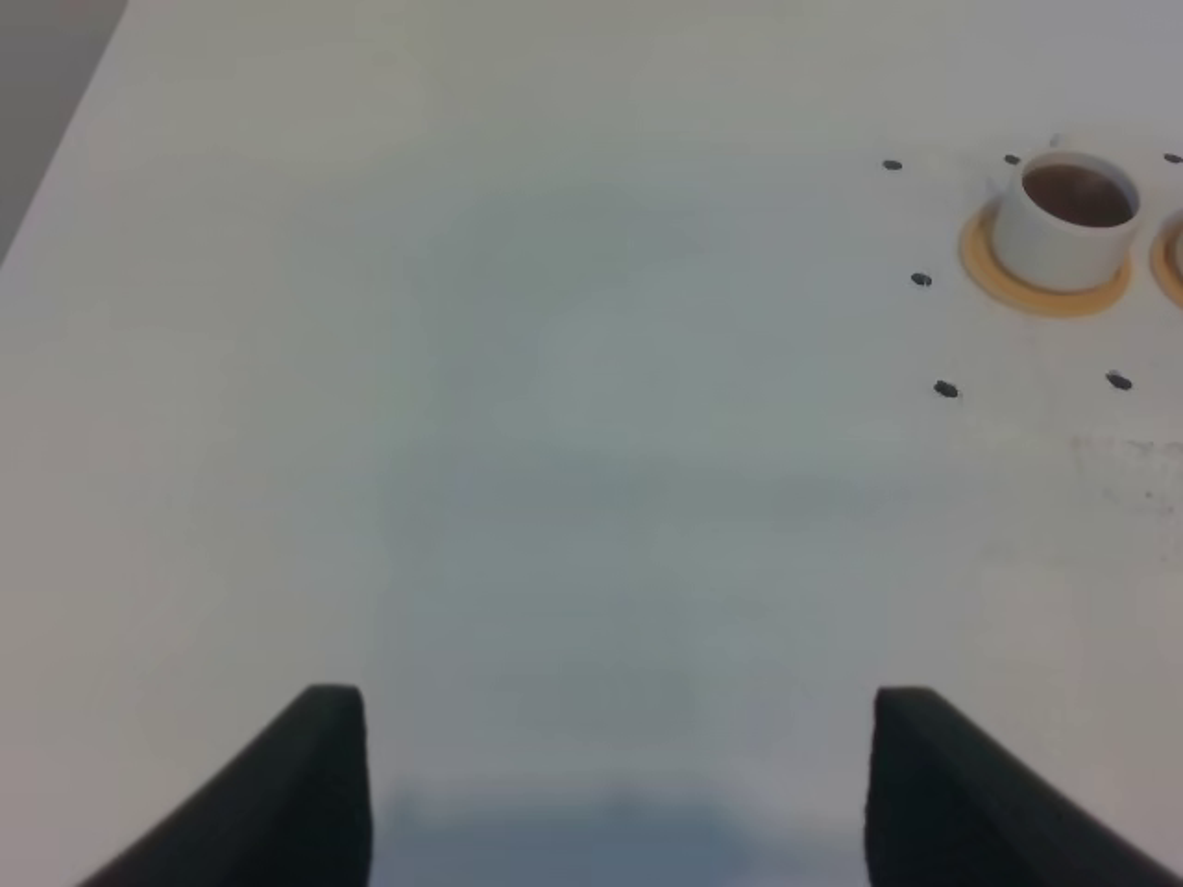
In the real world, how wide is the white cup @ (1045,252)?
~5cm

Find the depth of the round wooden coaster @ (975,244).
~45cm

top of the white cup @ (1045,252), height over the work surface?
~3cm

